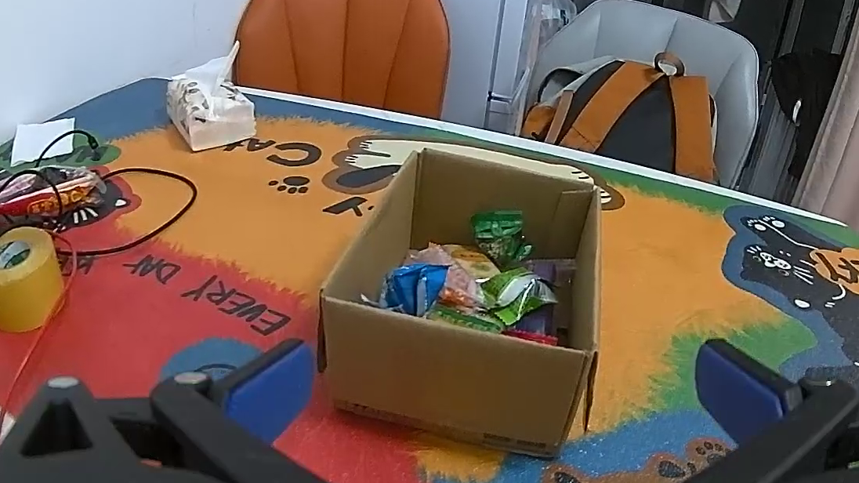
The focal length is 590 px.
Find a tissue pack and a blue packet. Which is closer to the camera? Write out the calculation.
Tissue pack: at (209, 108), depth: about 62.6 cm
Blue packet: at (410, 289), depth: about 35.6 cm
Comparison: 35.6 < 62.6
Closer to the camera: blue packet
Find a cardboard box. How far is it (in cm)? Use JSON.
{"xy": [427, 374], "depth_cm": 31.9}
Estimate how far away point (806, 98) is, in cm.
180.1
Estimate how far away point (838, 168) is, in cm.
169.6
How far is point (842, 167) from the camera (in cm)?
169.6
